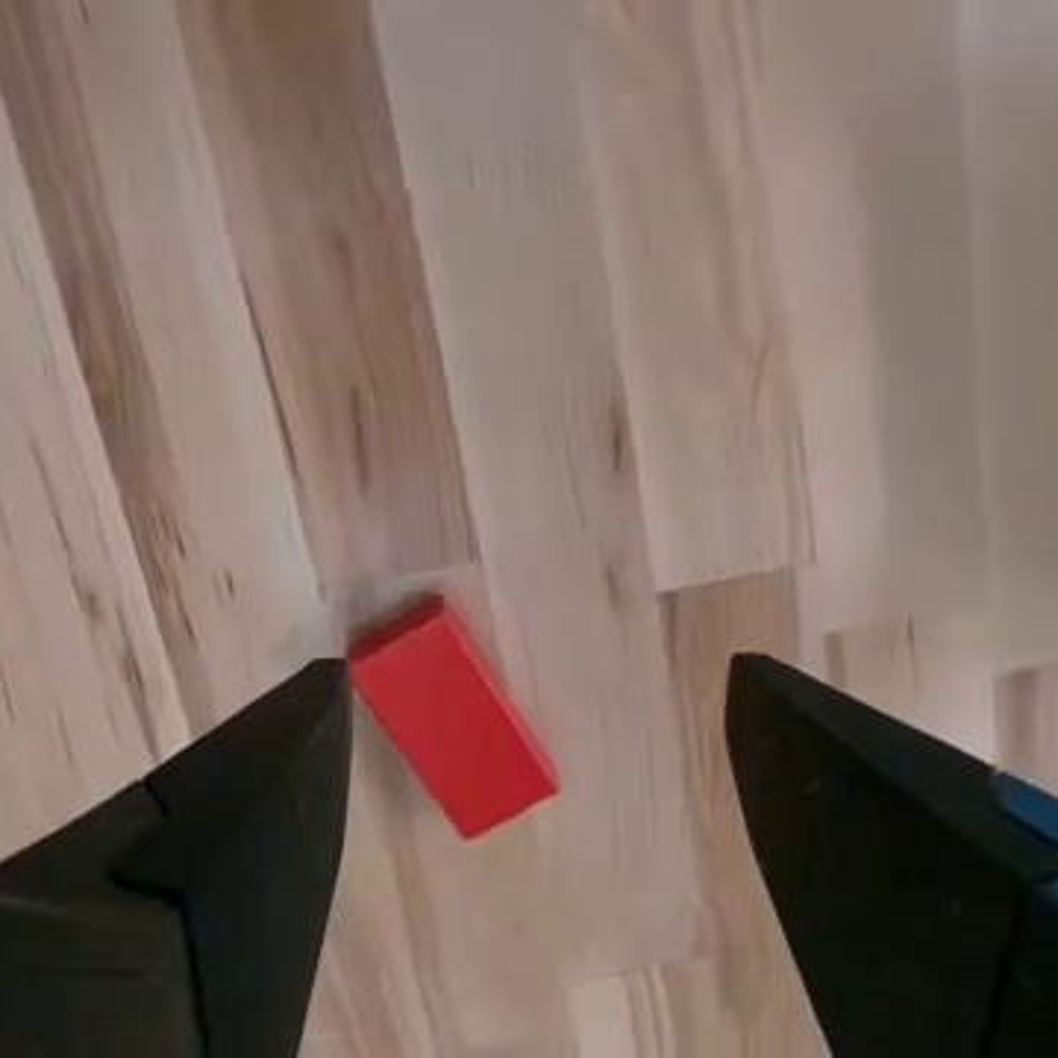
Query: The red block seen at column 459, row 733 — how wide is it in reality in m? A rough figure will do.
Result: 0.03 m
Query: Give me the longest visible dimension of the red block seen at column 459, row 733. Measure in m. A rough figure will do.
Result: 0.06 m
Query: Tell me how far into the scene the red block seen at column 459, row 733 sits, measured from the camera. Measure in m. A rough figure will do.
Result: 0.25 m
